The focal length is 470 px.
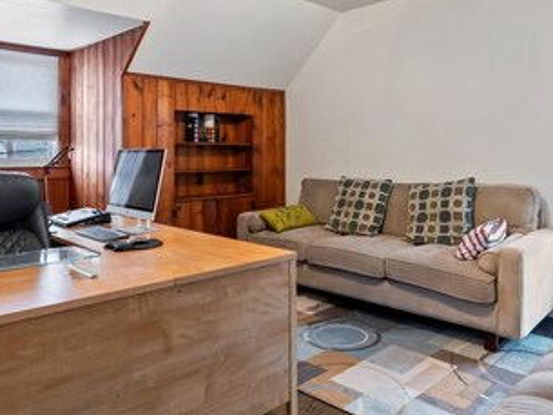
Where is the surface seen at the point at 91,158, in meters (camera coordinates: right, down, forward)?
(-1.74, -0.48, 4.47)

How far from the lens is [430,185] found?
3.75 metres

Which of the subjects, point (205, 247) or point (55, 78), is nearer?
point (205, 247)

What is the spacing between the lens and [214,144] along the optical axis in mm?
4841

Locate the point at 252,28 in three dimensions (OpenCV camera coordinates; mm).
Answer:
(-216, -1670, 4206)

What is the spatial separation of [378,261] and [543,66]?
1855mm

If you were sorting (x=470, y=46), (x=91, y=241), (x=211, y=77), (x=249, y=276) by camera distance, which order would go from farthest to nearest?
(x=211, y=77) → (x=470, y=46) → (x=91, y=241) → (x=249, y=276)

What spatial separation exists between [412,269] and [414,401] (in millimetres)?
941

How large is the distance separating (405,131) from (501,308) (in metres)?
1.87

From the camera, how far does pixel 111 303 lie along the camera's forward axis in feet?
5.20

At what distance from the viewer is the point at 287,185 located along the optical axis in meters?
5.38

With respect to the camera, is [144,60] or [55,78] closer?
[144,60]

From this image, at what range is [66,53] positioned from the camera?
15.5 feet

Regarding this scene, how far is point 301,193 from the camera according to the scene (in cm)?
485

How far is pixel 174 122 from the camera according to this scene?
4.48m

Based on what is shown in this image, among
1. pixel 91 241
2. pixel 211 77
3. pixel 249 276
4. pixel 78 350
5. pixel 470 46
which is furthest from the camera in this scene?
pixel 211 77

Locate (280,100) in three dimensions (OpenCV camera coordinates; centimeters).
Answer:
(4, -124, 528)

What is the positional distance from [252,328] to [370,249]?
165 cm

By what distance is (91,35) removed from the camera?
4142 millimetres

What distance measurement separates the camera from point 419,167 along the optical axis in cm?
411

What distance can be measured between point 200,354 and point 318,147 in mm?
3441

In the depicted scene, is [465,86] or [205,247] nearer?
[205,247]

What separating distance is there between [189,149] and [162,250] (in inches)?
111
